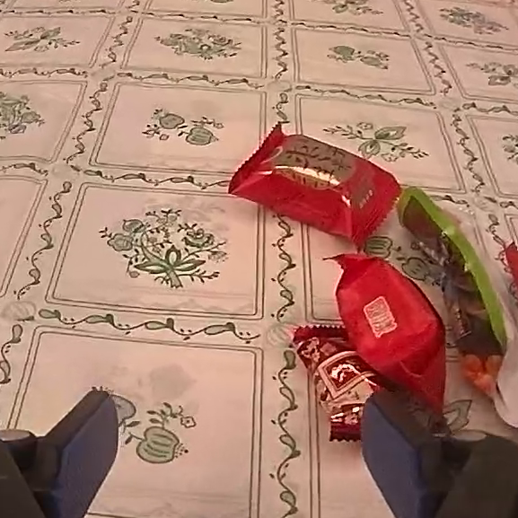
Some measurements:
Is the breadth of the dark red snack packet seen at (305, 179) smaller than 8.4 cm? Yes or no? yes
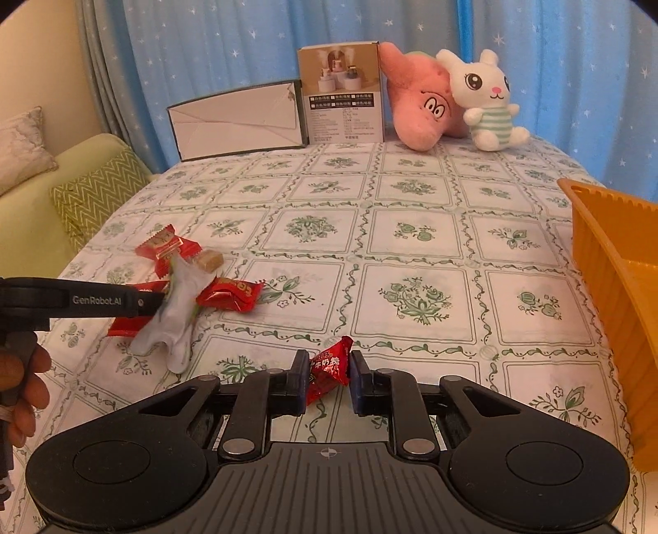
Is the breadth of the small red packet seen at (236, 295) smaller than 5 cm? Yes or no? yes
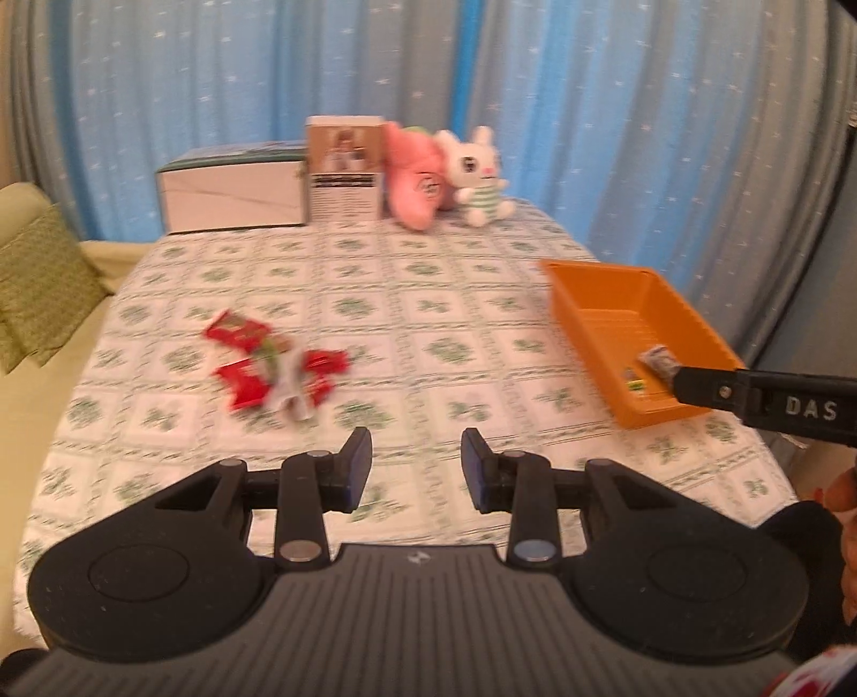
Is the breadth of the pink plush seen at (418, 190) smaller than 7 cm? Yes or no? no
